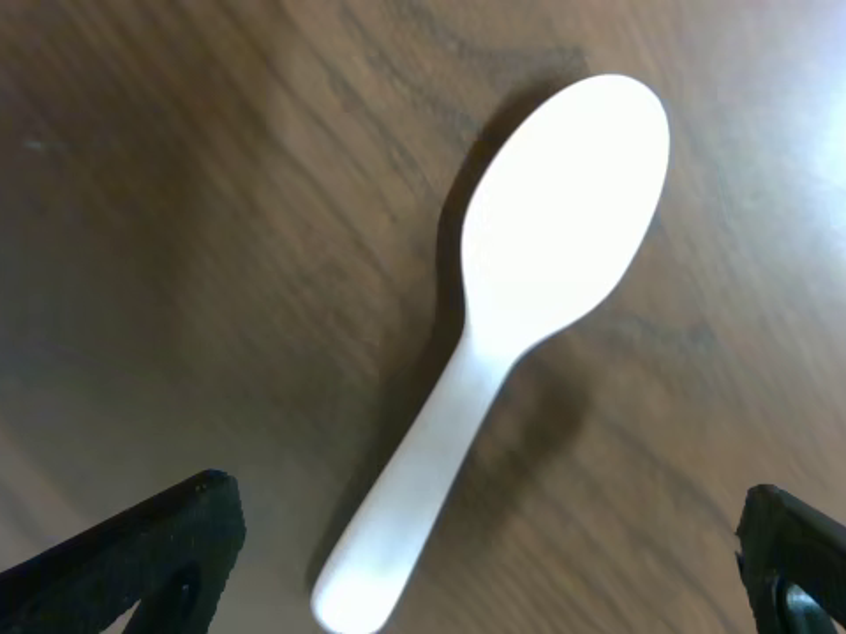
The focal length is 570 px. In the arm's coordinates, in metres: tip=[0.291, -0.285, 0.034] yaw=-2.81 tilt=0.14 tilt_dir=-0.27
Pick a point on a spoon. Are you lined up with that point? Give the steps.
Spoon: pixel (568, 191)
Going straight down, the gripper lands at: (509, 398)
Offset right in the picture ~ 0.012 m
Offset up in the picture ~ 0.050 m
Picture right, in the arm's axes = (cos(yaw), sin(yaw)) = (cos(-2.81), sin(-2.81)) = (-0.946, -0.326)
Picture up, in the arm's axes = (-sin(yaw), cos(yaw)) = (0.326, -0.946)
Move = offset right * picture right + offset up * picture up = 0.012 * (-0.946, -0.326) + 0.050 * (0.326, -0.946) = (0.005, -0.051) m
New position = tip + move = (0.291, -0.285) + (0.005, -0.051) = (0.296, -0.336) m
Length of the move = sqrt(0.005**2 + (-0.051)**2) = 0.051 m
Lined up (within 0.02 m)? 0.051 >= 0.02, so no
